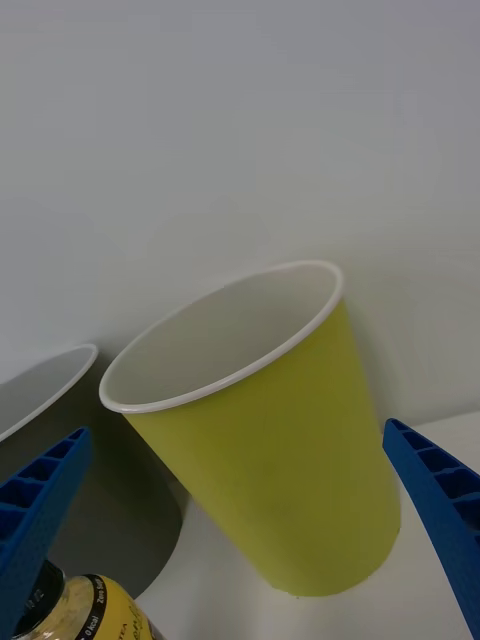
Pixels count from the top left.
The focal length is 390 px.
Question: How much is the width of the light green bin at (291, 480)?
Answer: 16.6 cm

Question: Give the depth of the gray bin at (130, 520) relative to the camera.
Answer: 38.0 cm

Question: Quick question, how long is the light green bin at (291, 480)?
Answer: 27.7 cm

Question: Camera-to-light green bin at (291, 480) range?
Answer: 26.0 cm

